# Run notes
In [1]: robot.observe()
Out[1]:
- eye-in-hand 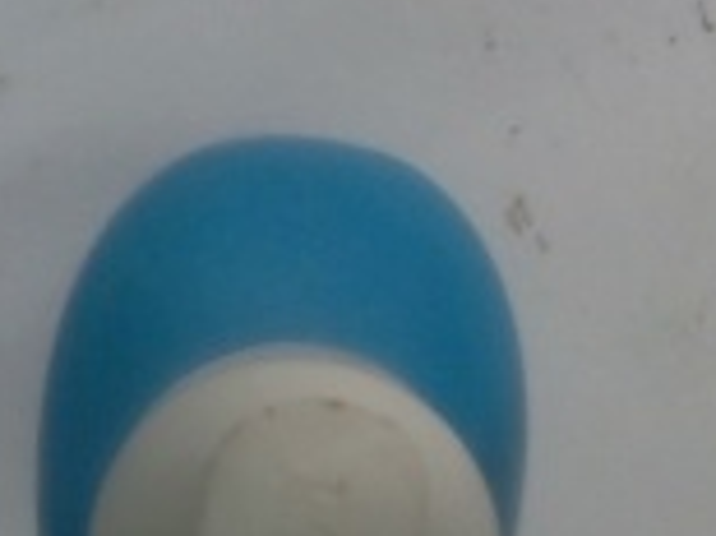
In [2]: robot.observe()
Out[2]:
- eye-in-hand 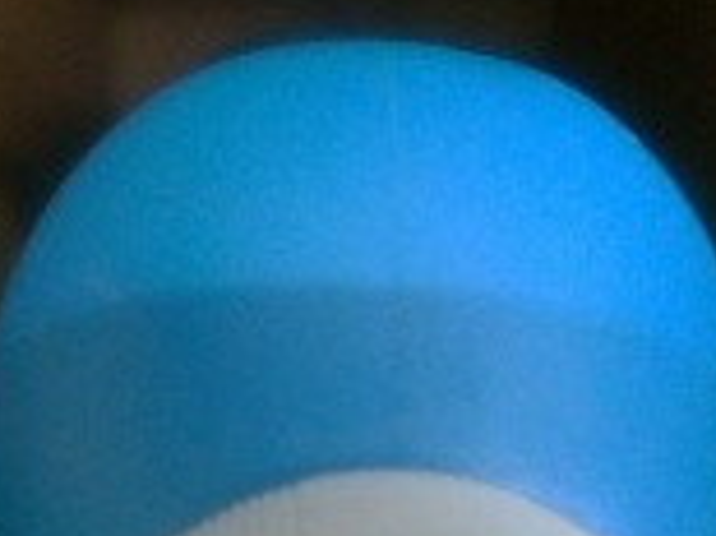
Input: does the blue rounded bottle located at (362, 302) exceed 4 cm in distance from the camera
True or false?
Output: True
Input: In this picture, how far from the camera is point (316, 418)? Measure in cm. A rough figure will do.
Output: 7 cm
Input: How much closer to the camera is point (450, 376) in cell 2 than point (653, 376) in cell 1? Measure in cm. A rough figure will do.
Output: 20 cm
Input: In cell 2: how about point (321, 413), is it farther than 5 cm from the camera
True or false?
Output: True
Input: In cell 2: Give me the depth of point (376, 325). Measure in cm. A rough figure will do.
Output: 7 cm
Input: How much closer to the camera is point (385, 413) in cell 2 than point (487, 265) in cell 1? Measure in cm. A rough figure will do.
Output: 20 cm
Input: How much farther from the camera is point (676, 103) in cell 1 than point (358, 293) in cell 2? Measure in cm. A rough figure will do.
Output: 20 cm
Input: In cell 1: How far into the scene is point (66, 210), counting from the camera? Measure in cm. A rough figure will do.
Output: 25 cm
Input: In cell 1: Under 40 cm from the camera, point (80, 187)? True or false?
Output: True
